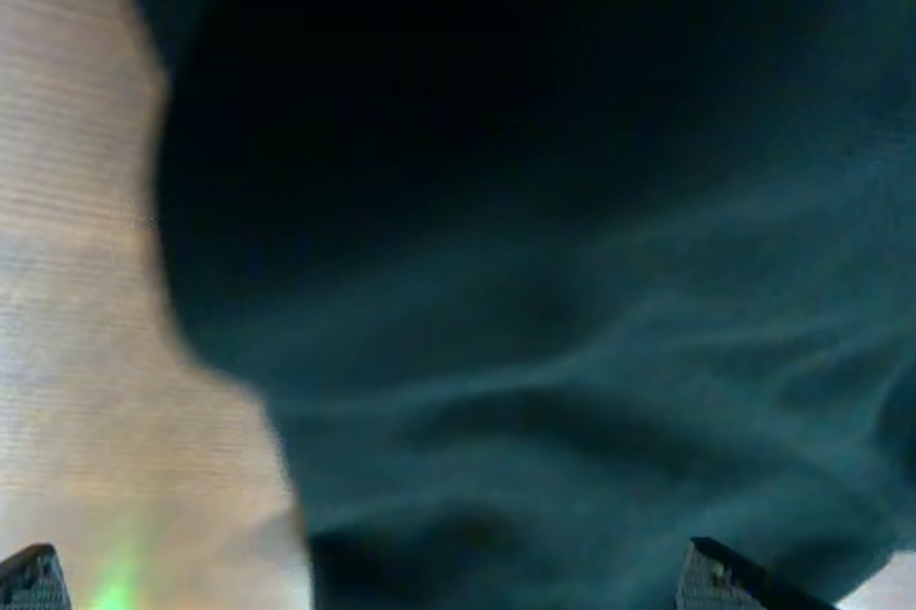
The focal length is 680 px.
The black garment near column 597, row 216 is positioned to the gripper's right.
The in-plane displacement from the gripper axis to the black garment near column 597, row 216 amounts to 0.04 meters to the right and 0.04 meters up.
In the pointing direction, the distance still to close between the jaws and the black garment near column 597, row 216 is 0.03 meters.
